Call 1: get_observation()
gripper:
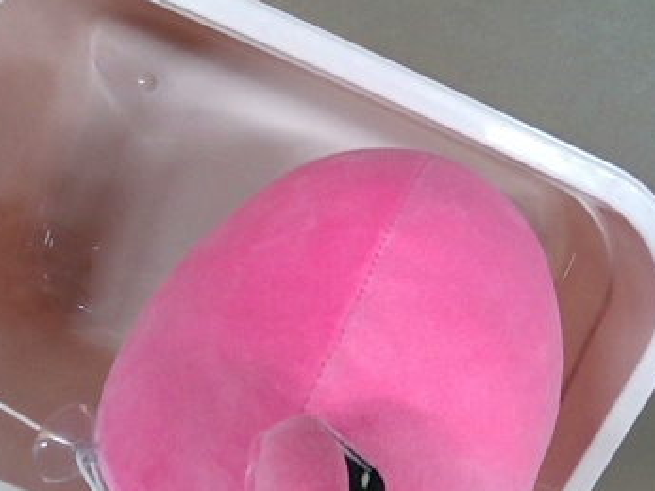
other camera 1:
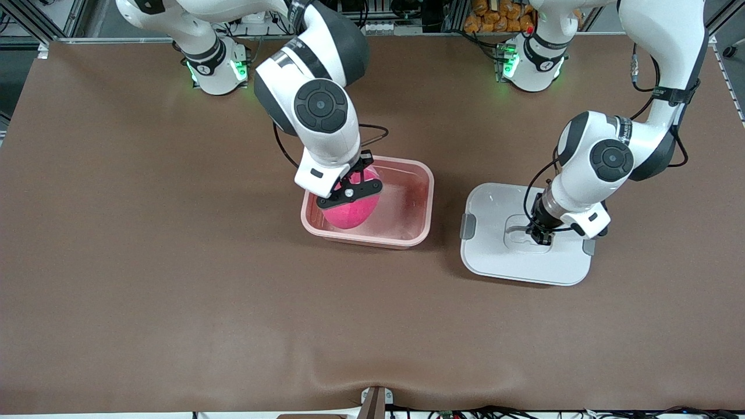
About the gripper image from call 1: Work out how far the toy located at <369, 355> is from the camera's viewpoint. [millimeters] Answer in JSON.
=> {"value_mm": 185}
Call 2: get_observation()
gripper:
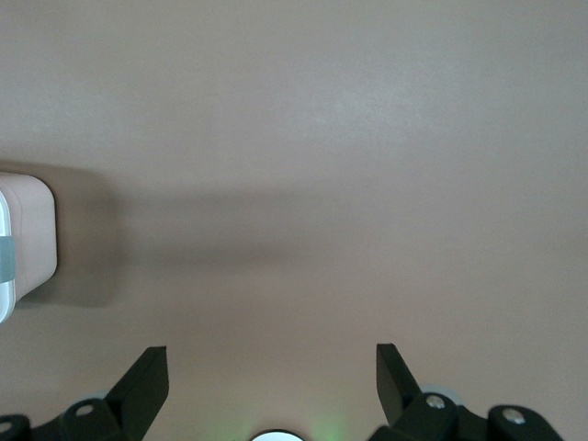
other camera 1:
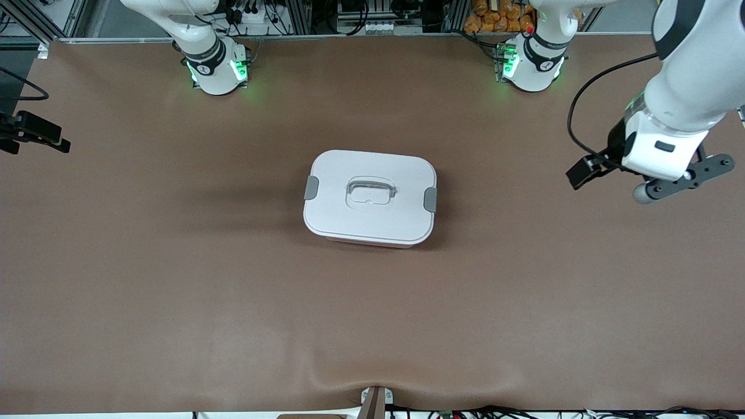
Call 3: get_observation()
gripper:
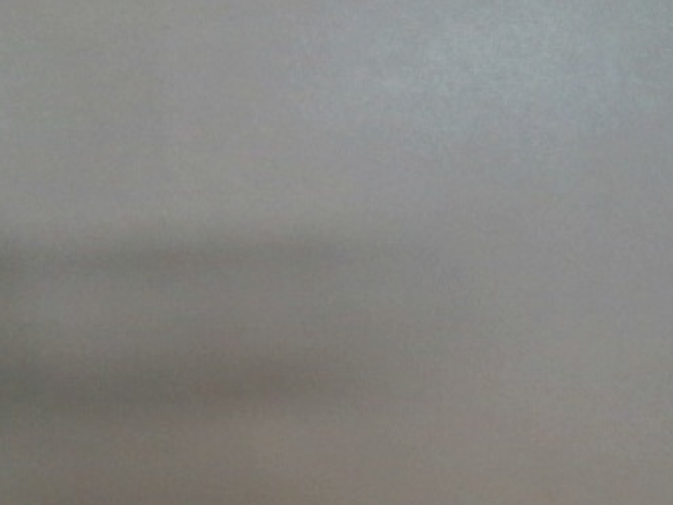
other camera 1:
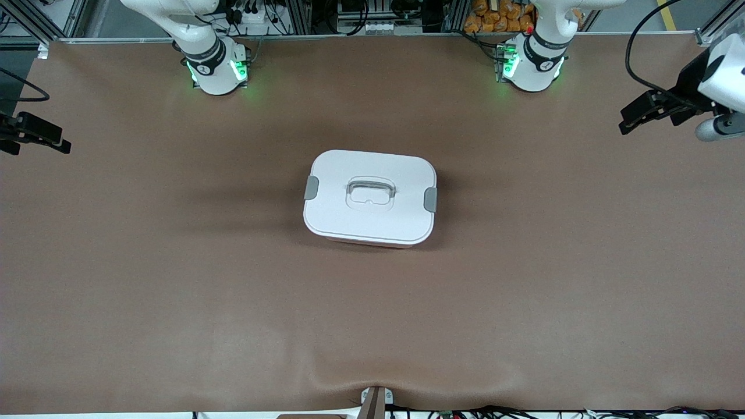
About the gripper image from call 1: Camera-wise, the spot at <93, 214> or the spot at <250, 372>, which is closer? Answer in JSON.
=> {"value": "spot at <250, 372>"}
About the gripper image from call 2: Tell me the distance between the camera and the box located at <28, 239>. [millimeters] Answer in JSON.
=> {"value_mm": 521}
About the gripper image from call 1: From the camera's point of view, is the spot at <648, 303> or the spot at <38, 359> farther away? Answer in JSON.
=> {"value": "spot at <38, 359>"}
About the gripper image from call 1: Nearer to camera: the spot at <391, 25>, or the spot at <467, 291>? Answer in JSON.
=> {"value": "spot at <467, 291>"}
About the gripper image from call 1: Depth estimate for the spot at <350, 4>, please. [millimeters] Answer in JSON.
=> {"value_mm": 397}
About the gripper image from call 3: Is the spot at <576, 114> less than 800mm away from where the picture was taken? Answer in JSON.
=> {"value": true}
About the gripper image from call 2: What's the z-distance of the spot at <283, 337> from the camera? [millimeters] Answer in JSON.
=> {"value_mm": 659}
